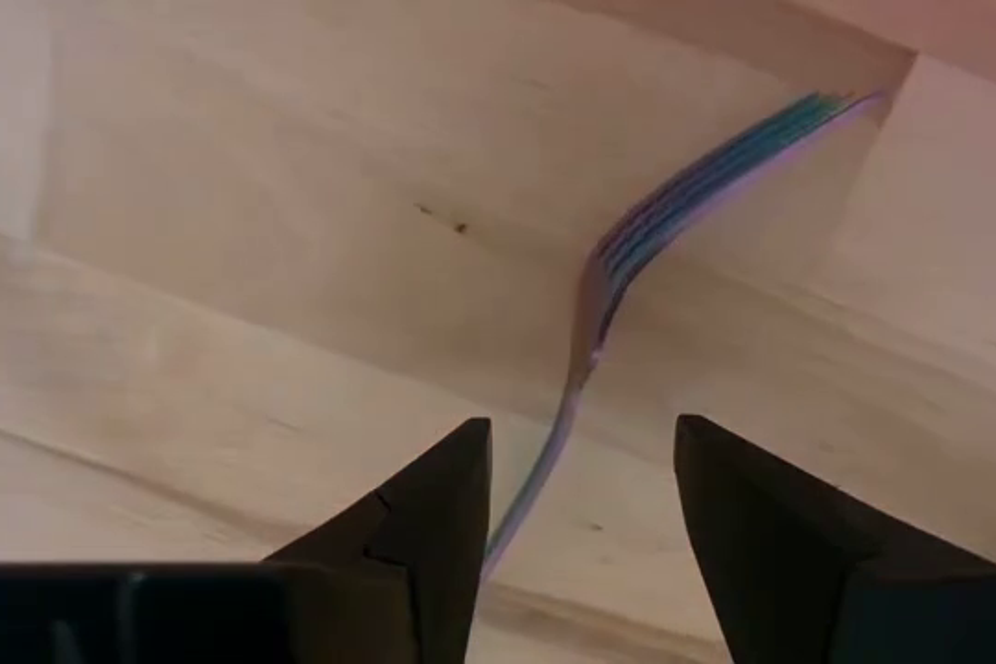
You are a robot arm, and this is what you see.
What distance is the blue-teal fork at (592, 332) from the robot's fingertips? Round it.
2 cm
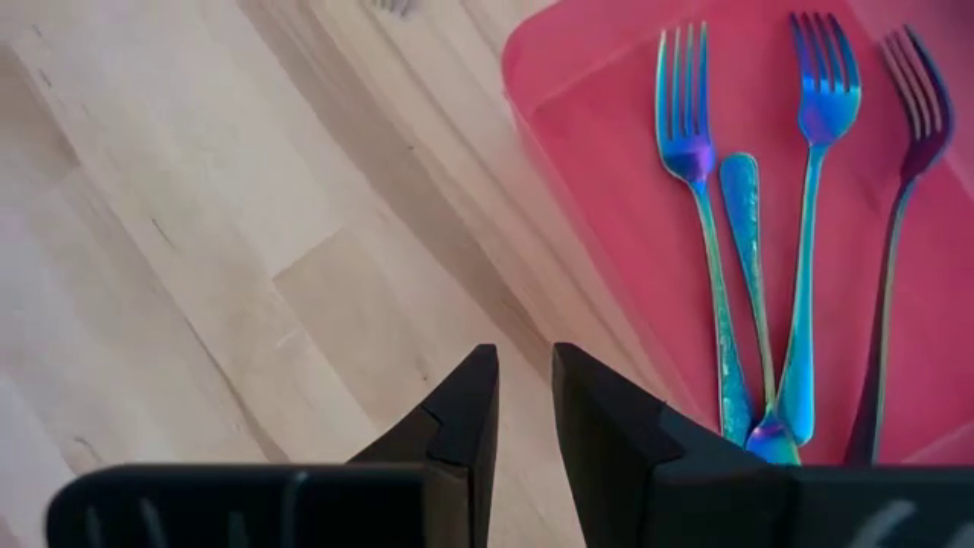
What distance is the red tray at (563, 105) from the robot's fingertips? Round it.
16 cm
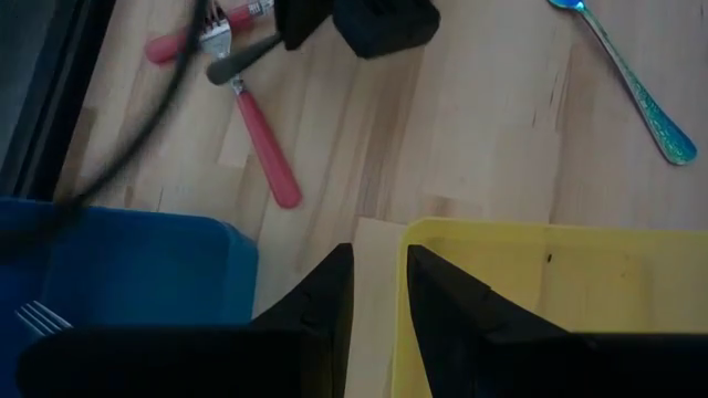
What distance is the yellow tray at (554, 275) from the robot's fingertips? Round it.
19 cm
